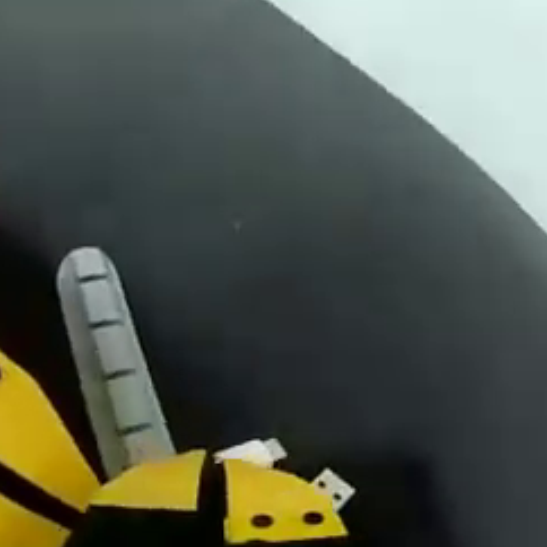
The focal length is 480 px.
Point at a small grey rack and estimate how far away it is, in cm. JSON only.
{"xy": [111, 356], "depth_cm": 12.8}
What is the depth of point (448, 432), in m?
0.150
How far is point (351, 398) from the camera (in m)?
0.150
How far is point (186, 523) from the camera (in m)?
0.074
